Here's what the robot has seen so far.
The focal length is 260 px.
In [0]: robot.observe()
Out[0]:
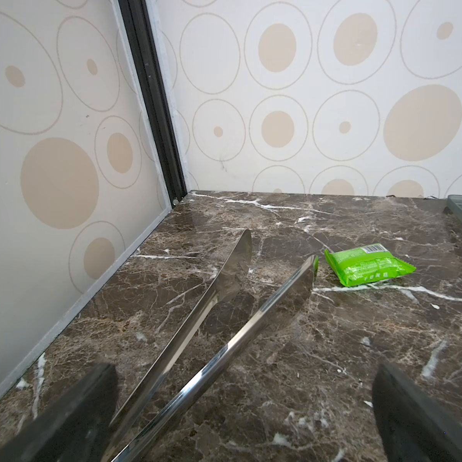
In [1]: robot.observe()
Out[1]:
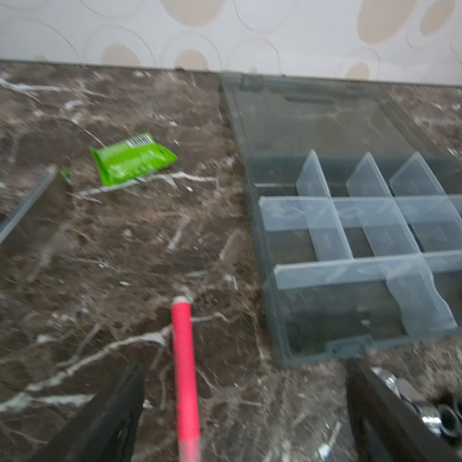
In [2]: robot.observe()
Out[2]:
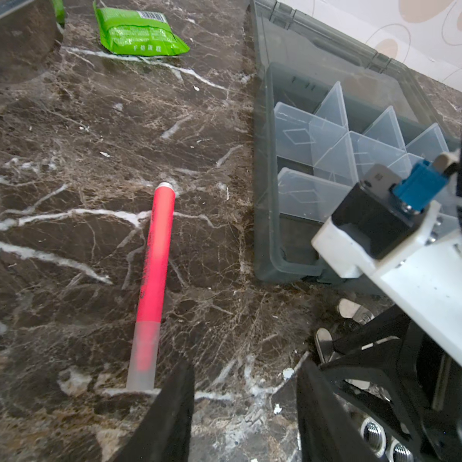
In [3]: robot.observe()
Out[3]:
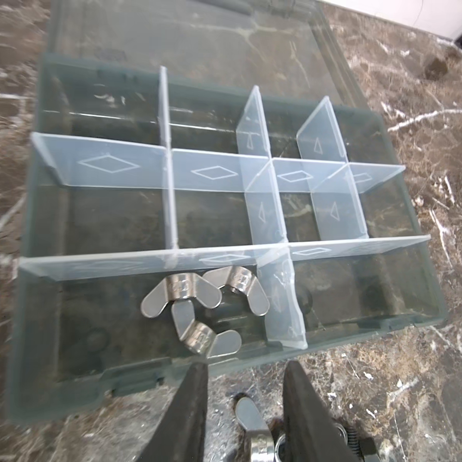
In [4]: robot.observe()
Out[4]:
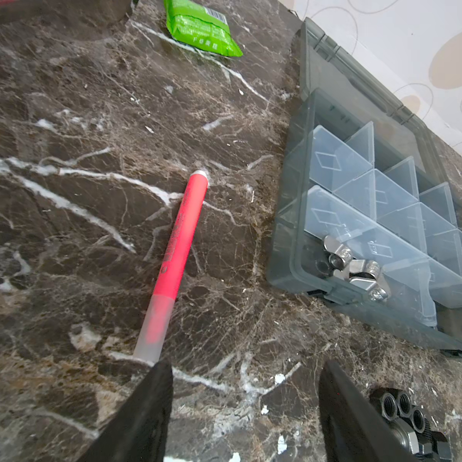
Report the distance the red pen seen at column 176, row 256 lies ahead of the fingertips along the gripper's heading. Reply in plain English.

Ignoring sideways offset, the red pen seen at column 176, row 256 is ahead of the fingertips along the gripper's axis by 3.6 inches.

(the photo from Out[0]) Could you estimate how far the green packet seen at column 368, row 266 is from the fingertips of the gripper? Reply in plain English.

The straight-line distance between the gripper tips and the green packet seen at column 368, row 266 is 8.8 inches.

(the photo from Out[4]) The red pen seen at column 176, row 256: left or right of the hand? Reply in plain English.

To grasp the red pen seen at column 176, row 256, the jaws have to slide left.

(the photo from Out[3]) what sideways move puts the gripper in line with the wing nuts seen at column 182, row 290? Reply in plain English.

I need to move sideways to line up with the wing nuts seen at column 182, row 290, and the move is 1.6 inches left.

